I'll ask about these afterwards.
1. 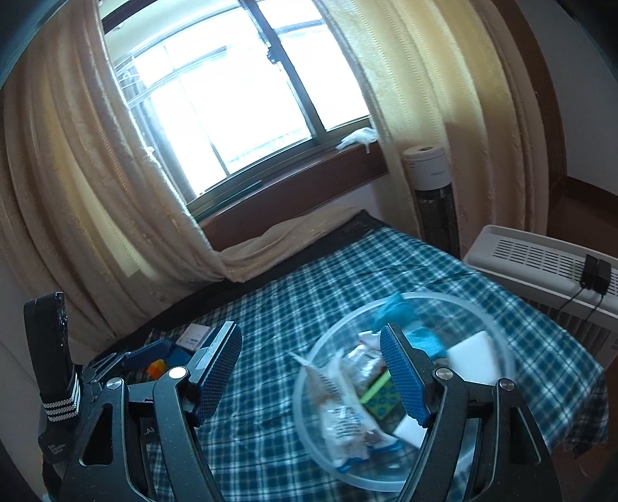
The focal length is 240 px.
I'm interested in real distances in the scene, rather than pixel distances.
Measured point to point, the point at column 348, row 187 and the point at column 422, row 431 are 60.9 cm apart.
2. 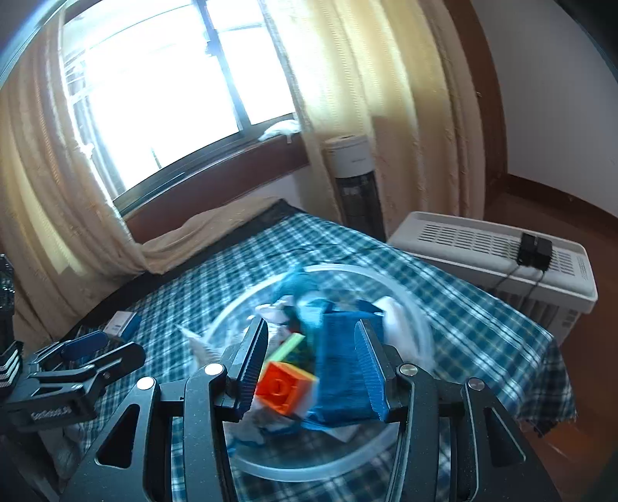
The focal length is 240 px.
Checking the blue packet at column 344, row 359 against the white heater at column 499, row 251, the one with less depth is the blue packet.
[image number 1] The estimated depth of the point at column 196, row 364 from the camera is 7.8 cm.
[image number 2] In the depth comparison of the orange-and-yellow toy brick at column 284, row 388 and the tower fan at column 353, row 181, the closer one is the orange-and-yellow toy brick.
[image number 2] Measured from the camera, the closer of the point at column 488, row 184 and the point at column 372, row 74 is the point at column 372, row 74.
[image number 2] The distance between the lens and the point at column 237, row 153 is 56.8 cm.
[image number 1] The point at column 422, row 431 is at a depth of 14.5 cm.
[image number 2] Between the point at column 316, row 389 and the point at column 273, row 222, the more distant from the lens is the point at column 273, row 222.
